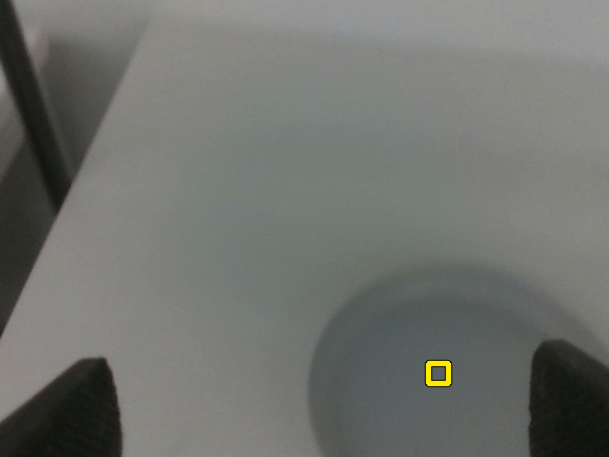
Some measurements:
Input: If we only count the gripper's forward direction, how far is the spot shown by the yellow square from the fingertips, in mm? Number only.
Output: 243
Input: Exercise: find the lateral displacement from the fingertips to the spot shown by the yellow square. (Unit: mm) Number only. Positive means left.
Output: -73
